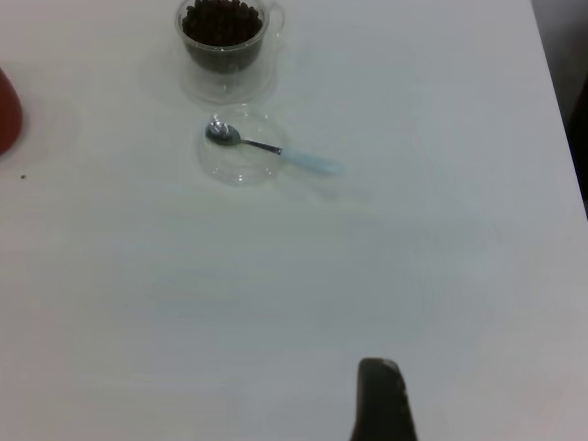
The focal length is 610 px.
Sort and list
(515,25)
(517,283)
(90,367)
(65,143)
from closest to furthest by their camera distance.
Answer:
(90,367) < (517,283) < (65,143) < (515,25)

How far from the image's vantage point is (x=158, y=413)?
17.61 inches

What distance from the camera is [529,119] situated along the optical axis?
610 millimetres

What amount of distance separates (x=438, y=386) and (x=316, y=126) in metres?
0.268

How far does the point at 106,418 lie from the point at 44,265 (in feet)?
0.471

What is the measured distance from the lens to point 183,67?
631 mm

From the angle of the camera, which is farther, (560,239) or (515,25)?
(515,25)

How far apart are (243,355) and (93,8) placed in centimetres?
43.1

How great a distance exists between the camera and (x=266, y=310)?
49.3cm

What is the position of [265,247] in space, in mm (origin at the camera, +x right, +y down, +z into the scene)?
(-24, 23, 524)

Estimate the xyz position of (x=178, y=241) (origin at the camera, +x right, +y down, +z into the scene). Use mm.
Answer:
(-100, 18, 524)

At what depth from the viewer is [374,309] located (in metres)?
0.497

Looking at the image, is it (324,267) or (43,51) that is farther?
(43,51)

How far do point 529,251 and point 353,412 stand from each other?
21.1 cm

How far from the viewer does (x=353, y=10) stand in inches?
26.98

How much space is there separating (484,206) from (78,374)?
37.0cm

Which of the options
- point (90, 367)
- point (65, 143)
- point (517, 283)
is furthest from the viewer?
point (65, 143)

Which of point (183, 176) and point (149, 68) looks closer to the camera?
point (183, 176)

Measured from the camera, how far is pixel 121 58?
634mm

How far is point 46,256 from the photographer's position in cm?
51.1

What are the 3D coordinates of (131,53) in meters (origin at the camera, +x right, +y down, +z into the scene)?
(-0.169, -0.174, 0.639)

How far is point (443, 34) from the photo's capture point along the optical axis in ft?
2.198

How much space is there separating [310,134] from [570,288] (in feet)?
0.872
